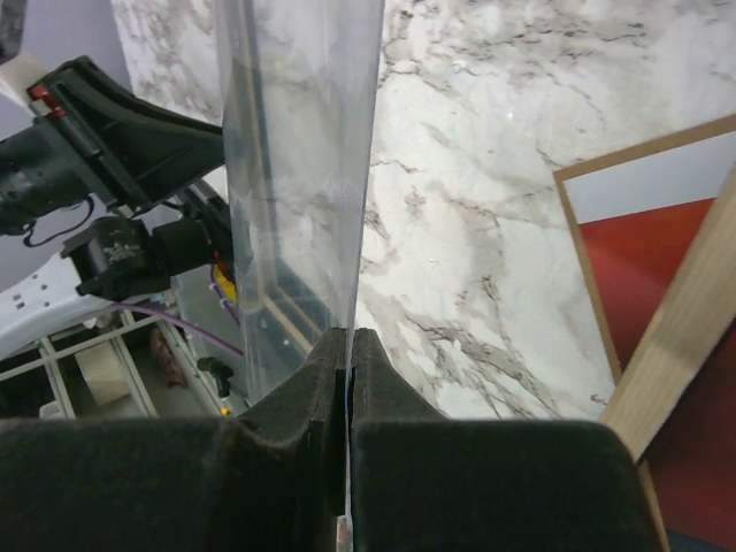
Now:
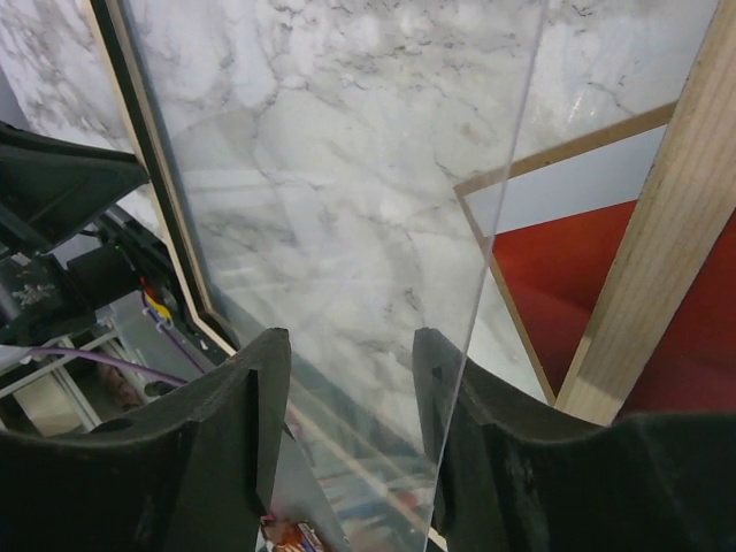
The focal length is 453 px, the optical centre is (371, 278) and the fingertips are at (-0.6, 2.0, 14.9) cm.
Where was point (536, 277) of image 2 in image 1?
[626, 267]
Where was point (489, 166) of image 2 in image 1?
[592, 153]
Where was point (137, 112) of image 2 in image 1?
[243, 92]
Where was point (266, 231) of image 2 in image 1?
[348, 212]
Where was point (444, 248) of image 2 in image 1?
[531, 236]
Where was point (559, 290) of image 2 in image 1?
[649, 282]
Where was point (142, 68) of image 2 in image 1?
[254, 51]
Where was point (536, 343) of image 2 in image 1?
[615, 334]
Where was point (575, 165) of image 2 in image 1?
[686, 153]
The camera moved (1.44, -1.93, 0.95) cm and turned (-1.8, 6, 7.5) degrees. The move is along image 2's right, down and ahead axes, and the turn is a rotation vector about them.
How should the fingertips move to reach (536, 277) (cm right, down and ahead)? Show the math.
Match in image 1: (626, 267)
Lens distortion: small
Corrected for the turn = (626, 267) rotated by (1.8, -6, -7.5) degrees = (563, 225)
Disparity in y = 225 − 277 = -52 px
Pixels from centre = 225 − 278 = -53 px
Depth = (focal length × move down − pixels from centre × move ahead) / disparity = (453 × (-1.93) − (-53) × 0.95) / (-52) = (-874.29 − (-50.35)) / (-52) = -823.94 / (-52) = 15.8 cm
Right of the camera = (x − centre x) × depth / focal length = (536 − 371) × 15.8 / 453 = 5.8 cm
Down from the camera = (y − centre y) × depth / focal length = (277 − 278) × 15.8 / 453 = 0.0 cm
From the fingertips = (right, down, depth) − fingertips = (5.8, 0.0, 15.8) − (-0.6, 2.0, 14.9) = (6.4, -2.0, 0.9) cm
Would closing now pinch that exact spot? no
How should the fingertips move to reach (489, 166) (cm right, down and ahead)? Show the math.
Match in image 1: (592, 153)
Lens distortion: small
Corrected for the turn = (592, 153) rotated by (1.8, -6, -7.5) degrees = (520, 119)
Disparity in y = 119 − 166 = -47 px
Pixels from centre = 119 − 278 = -159 px
Depth = (focal length × move down − pixels from centre × move ahead) / disparity = (453 × (-1.93) − (-159) × 0.95) / (-47) = (-874.29 − (-151.05)) / (-47) = -723.24 / (-47) = 15.4 cm
Right of the camera = (x − centre x) × depth / focal length = (489 − 371) × 15.4 / 453 = 4.0 cm
Down from the camera = (y − centre y) × depth / focal length = (166 − 278) × 15.4 / 453 = -3.8 cm
From the fingertips = (right, down, depth) − fingertips = (4.0, -3.8, 15.4) − (-0.6, 2.0, 14.9) = (4.6, -5.8, 0.5) cm
Would closing now pinch that exact spot? no
